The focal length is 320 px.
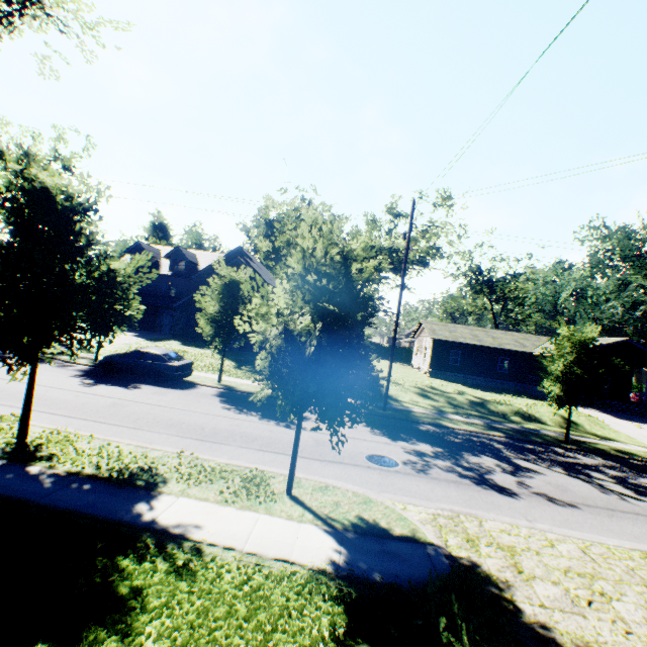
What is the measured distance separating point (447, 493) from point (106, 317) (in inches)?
419

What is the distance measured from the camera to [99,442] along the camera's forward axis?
347 inches

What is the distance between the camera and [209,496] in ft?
22.9

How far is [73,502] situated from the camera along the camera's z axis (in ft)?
20.0

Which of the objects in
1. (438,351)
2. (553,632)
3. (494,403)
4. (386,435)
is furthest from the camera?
(438,351)

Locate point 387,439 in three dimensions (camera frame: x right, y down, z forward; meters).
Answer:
(2.63, 4.74, 13.26)

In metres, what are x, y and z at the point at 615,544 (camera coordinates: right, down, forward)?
(6.87, 5.20, 7.62)

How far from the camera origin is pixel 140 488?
6.89m

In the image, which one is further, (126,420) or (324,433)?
(324,433)

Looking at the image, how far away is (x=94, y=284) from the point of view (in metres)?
8.85

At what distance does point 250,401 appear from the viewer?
16109 mm

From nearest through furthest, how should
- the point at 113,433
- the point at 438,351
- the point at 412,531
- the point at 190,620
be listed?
the point at 190,620 → the point at 412,531 → the point at 113,433 → the point at 438,351

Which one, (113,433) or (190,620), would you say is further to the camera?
(113,433)

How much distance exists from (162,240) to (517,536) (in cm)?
7649

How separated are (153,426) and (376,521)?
26.1 ft

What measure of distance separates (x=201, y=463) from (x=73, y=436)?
386cm

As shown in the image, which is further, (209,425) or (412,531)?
(209,425)

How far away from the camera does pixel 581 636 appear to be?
15.9 feet

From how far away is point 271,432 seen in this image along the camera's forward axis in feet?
39.5

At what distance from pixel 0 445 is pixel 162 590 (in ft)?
21.6

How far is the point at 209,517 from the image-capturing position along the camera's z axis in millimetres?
6281

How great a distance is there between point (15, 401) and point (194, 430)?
251 inches

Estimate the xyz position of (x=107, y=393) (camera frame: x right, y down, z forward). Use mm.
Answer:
(-9236, 3007, 13844)
